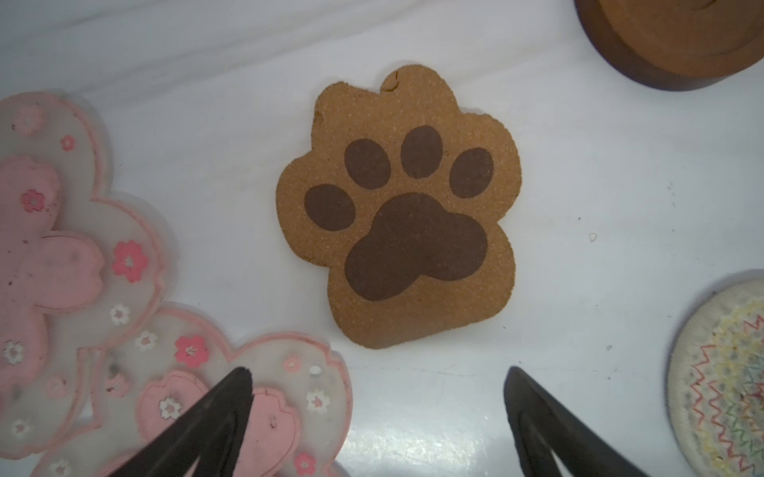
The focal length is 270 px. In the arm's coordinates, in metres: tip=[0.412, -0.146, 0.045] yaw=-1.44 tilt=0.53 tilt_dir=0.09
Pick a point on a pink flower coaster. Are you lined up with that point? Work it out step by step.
Pink flower coaster: pixel (80, 255)
Going straight down, the gripper lands at: (373, 350)
Offset right in the picture ≈ -0.140 m
Offset up in the picture ≈ 0.043 m
Picture right, in the arm's axes = (cos(yaw), sin(yaw)) = (cos(-1.44), sin(-1.44)) = (0.130, -0.991)
Picture up, in the arm's axes = (-sin(yaw), cos(yaw)) = (0.991, 0.130)
Move = offset right × picture right + offset up × picture up = -0.140 × (0.130, -0.991) + 0.043 × (0.991, 0.130) = (0.024, 0.144) m
Goal = tip + move = (0.412, -0.146) + (0.024, 0.144) = (0.436, -0.002) m
Length of the move = √(0.024² + 0.144²) = 0.146 m
Lined up (within 0.02 m)? 0.146 ≥ 0.02, so no
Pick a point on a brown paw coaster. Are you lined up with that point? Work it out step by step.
Brown paw coaster: pixel (396, 197)
Going straight down, the gripper lands at: (373, 350)
Offset right in the picture ≈ 0.011 m
Offset up in the picture ≈ 0.069 m
Picture right, in the arm's axes = (cos(yaw), sin(yaw)) = (cos(-1.44), sin(-1.44)) = (0.130, -0.991)
Picture up, in the arm's axes = (-sin(yaw), cos(yaw)) = (0.991, 0.130)
Move = offset right × picture right + offset up × picture up = 0.011 × (0.130, -0.991) + 0.069 × (0.991, 0.130) = (0.070, -0.002) m
Goal = tip + move = (0.412, -0.146) + (0.070, -0.002) = (0.482, -0.148) m
Length of the move = √(0.070² + (-0.002)²) = 0.070 m
Lined up (within 0.02 m)? 0.070 ≥ 0.02, so no
